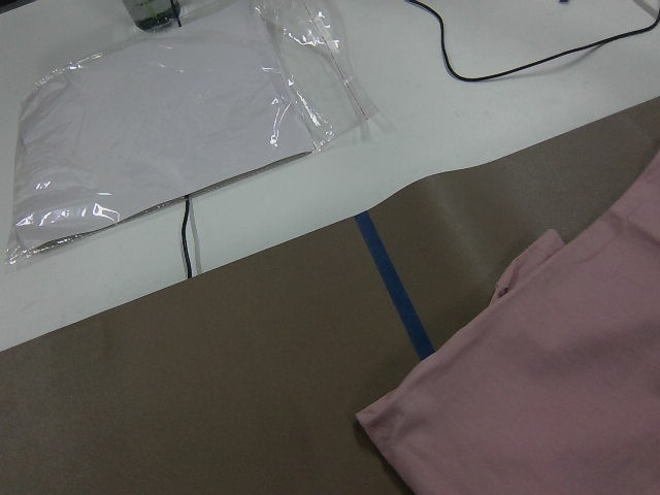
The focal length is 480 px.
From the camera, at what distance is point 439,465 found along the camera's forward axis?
0.249 meters

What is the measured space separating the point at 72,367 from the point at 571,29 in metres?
0.598

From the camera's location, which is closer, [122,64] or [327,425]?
[327,425]

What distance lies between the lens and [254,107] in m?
0.554

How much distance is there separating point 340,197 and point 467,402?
261 millimetres

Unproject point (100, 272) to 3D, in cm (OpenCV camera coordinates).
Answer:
(-23.0, 2.2, 47.9)

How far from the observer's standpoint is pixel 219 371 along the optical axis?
0.297m

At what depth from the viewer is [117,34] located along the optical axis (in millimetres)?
685

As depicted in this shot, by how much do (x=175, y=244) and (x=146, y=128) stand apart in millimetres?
172

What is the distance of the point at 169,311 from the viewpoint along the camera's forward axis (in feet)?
1.065

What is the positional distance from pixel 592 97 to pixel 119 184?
20.05 inches

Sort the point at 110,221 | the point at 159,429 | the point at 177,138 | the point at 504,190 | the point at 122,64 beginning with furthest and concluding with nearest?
the point at 122,64, the point at 177,138, the point at 110,221, the point at 504,190, the point at 159,429

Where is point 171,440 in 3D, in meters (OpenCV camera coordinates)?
(-0.093, 0.112, 0.281)

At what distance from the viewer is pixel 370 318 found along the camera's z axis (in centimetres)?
29.7

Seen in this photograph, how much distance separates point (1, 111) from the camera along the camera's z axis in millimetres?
642

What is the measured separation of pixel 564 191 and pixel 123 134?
1.573ft

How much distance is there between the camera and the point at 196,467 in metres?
0.271

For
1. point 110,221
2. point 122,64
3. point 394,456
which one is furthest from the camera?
point 122,64

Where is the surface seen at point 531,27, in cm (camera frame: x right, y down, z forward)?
(23.4, -25.9, 55.6)

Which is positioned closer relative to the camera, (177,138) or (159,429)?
(159,429)

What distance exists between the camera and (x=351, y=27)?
0.609 m

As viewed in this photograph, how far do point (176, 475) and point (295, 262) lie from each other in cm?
14.6

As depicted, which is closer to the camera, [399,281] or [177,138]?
[399,281]
